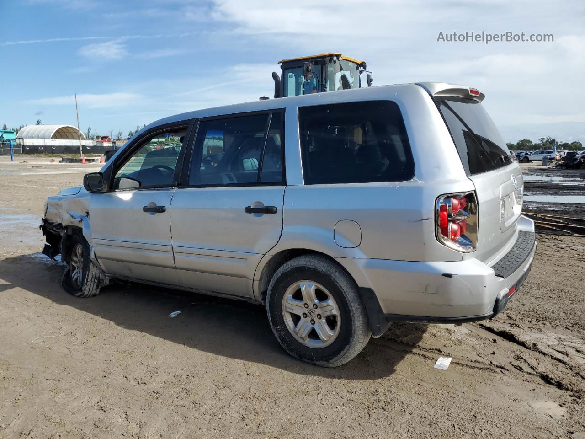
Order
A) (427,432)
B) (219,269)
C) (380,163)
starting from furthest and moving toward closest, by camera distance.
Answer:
(219,269) > (380,163) > (427,432)

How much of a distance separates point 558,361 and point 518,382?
1.60ft

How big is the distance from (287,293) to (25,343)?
7.39 ft

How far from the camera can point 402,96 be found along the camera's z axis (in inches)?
123

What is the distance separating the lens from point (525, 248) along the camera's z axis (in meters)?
3.67

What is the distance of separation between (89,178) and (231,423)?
301 cm

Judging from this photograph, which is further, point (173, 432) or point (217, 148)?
point (217, 148)

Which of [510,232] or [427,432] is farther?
[510,232]

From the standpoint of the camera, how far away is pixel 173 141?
4414mm

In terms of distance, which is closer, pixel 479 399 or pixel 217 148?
pixel 479 399

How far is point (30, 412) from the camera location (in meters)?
2.87

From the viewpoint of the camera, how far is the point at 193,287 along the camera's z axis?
419cm

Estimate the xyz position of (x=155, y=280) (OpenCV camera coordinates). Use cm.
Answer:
(-131, 58, 450)

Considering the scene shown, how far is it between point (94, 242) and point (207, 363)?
6.93 feet

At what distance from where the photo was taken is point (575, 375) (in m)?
3.19

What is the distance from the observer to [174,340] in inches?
155

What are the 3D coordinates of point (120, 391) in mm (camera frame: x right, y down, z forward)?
(-1133, 1133, 3115)

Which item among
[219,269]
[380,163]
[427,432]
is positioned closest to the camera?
[427,432]

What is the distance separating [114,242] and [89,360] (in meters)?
1.38

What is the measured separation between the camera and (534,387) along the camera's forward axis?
10.1ft

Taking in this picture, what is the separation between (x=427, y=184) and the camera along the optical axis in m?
2.88

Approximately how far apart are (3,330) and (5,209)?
8.91 m

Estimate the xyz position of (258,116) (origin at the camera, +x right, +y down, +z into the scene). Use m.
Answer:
(-0.27, -0.83, 3.81)
